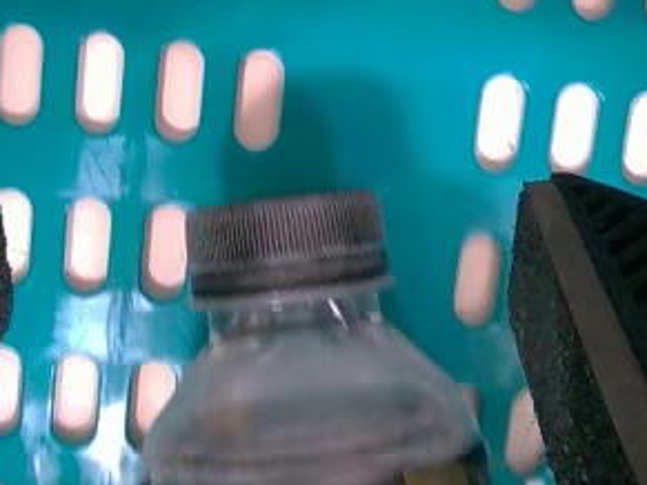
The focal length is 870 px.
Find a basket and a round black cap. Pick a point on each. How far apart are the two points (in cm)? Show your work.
Basket: at (416, 10), depth ~ 19.5 cm
Round black cap: at (316, 243), depth ~ 15.7 cm
Gap in the image plane ~ 5.2 cm
Depth gap = 19.5 - 15.7 = 3.8 cm
Total distance = sqrt(gap in the image plane**2 + depth gap**2) = sqrt(5.2**2 + 3.8**2) = 6.4 cm
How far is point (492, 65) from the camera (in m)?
0.20
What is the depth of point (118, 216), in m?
0.20
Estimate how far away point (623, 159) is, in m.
0.20
